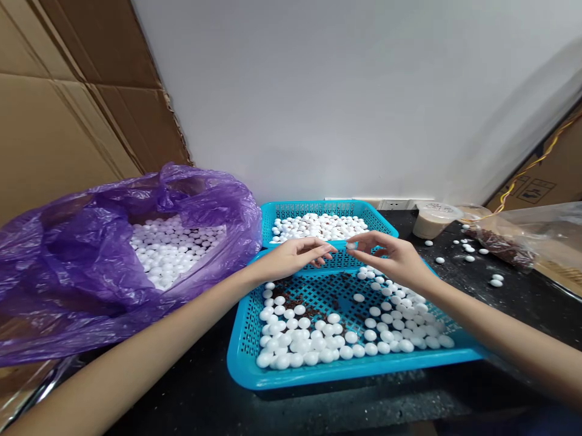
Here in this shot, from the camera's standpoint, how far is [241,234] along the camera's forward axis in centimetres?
27.4

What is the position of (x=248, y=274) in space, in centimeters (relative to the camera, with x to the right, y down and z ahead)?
(-4.8, 9.0, 24.0)

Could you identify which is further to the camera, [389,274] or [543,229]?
[543,229]

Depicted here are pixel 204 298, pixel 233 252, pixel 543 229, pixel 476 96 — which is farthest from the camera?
pixel 543 229

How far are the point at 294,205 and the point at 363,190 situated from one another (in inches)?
8.46

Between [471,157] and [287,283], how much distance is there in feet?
2.013

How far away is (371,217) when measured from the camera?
463mm

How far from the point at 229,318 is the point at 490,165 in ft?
2.445

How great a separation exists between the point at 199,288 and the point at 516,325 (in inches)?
14.09

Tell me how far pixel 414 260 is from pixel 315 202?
12.78 inches

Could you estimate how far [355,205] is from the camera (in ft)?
1.689

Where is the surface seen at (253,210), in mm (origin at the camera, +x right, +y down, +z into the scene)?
(-55, -16, 309)

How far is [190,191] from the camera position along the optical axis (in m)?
0.465

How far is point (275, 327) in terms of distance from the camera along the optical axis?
25.2 cm

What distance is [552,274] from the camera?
1.063ft

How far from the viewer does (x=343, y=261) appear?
35.4 cm

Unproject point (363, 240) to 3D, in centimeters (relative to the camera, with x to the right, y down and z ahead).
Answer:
(10.9, 4.5, 27.6)

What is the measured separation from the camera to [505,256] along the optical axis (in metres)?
0.362

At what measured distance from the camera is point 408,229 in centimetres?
48.2

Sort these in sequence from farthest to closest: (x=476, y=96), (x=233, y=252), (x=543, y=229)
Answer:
(x=543, y=229)
(x=476, y=96)
(x=233, y=252)

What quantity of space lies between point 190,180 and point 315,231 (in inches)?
12.61

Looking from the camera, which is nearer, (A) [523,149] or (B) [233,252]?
(B) [233,252]

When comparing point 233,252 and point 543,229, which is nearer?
point 233,252
